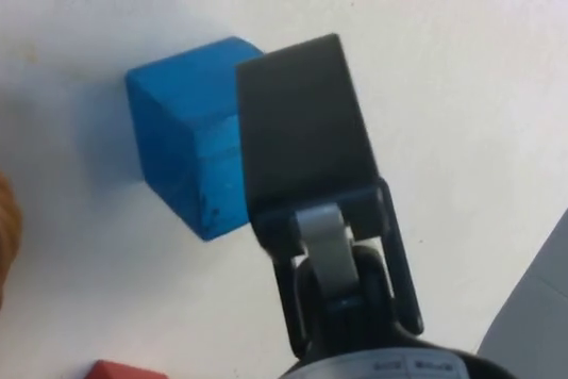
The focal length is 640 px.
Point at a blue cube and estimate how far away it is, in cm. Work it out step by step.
Pixel: (181, 95)
Edges: (181, 217), (195, 49)
Size in the image = √((195 − 181)² + (217 − 49)²) = 169 px
Actual size ≈ 6.4 cm
Depth = focal length × actual size / size in the image = 640 × 6.4 / 169 = 24.2 cm
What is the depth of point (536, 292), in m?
1.22
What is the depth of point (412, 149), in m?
0.37
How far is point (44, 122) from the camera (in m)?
0.23
